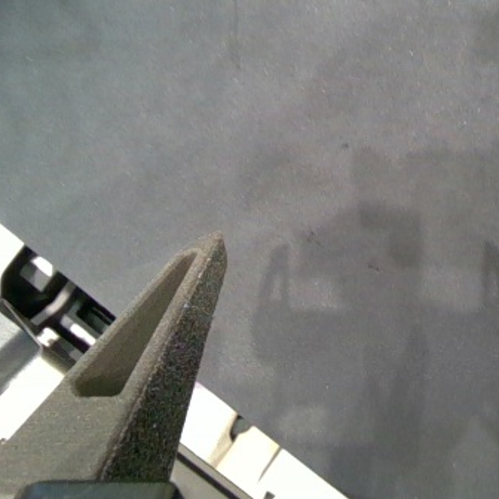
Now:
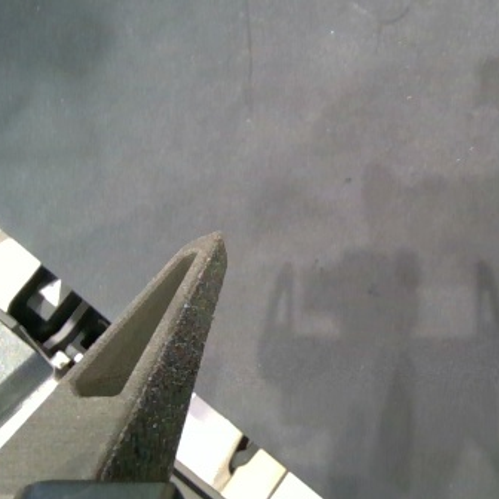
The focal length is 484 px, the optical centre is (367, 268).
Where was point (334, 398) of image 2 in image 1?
[333, 377]
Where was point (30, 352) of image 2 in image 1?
[15, 330]
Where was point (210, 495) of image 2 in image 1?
[208, 473]
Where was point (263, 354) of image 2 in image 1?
[257, 331]
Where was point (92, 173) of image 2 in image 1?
[67, 139]
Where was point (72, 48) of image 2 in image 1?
out of view
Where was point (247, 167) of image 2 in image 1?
[235, 131]
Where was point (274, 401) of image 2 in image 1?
[269, 380]
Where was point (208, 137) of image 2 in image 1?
[192, 98]
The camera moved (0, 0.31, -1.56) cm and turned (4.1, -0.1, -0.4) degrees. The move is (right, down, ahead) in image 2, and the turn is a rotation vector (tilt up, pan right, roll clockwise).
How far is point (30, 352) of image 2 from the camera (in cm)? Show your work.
Same point in image 1: (15, 330)
Lens distortion: small
Without the rotation = (15, 330) rotated by (-4.1, 0.1, 0.4) degrees = (12, 363)
Shift in x = 12 - 30 = -18 px
Pixels from centre = 12 - 367 = -355 px
Depth = (focal length * move right - pixels from centre * move ahead) / shift = (484 * 0 - (-355) * (-1.56)) / (-18) = (0 - 553.8) / (-18) = -553.8 / (-18) = 30.8 cm
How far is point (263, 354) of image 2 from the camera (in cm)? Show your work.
Same point in image 1: (257, 331)
Lens distortion: small
Without the rotation = (257, 331) rotated by (-4.1, 0.1, 0.4) degrees = (256, 366)
Shift in y = 366 - 354 = 12 px
Pixels from centre = 366 - 268 = 98 px
Depth = (focal length * move down - pixels from centre * move ahead) / shift = (484 * 0.31 - 98 * (-1.56)) / 12 = (150.04 - (-152.88)) / 12 = 302.92 / 12 = 25.2 cm
